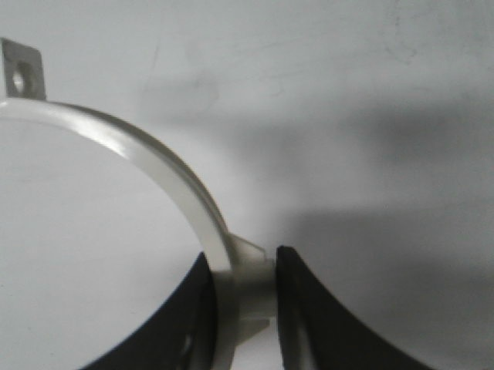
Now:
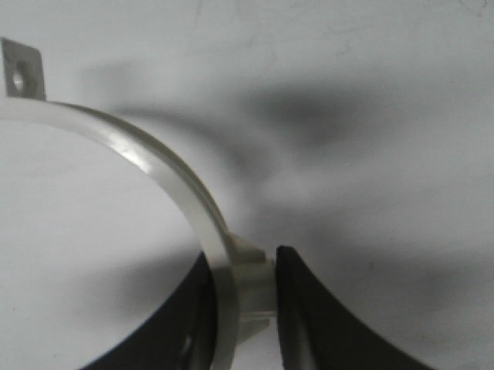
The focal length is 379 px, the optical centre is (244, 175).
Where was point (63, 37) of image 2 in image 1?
[51, 75]
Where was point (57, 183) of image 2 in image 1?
[39, 189]
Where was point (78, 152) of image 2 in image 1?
[56, 165]
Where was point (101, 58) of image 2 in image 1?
[78, 92]
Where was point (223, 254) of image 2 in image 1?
moved
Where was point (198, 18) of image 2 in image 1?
[156, 62]
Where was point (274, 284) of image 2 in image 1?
on the gripper
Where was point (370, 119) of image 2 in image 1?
[298, 152]
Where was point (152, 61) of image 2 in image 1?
[117, 96]
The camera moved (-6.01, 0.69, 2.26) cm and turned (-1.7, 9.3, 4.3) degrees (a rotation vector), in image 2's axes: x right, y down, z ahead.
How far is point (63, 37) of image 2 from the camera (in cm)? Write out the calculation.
Same point in image 1: (51, 75)
Lens distortion: small
With the camera's turn undone = (51, 75) rotated by (1.7, -9.3, -4.3) degrees = (-45, 70)
Shift in x = -45 − 63 = -108 px
Pixels from centre = -45 − 244 = -289 px
Depth = (focal length × move right − pixels from centre × move ahead) / shift = (379 × (-6.01) − (-289) × 2.26) / (-108) = (-2277.79 − (-653.14)) / (-108) = -1624.65 / (-108) = 15.0 cm
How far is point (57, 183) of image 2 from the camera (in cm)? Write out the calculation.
Same point in image 1: (39, 189)
Lens distortion: small
With the camera's turn undone = (39, 189) rotated by (1.7, -9.3, -4.3) degrees = (-47, 198)
Shift in x = -47 − 57 = -104 px
Pixels from centre = -47 − 244 = -291 px
Depth = (focal length × move right − pixels from centre × move ahead) / shift = (379 × (-6.01) − (-291) × 2.26) / (-104) = (-2277.79 − (-657.66)) / (-104) = -1620.13 / (-104) = 15.6 cm
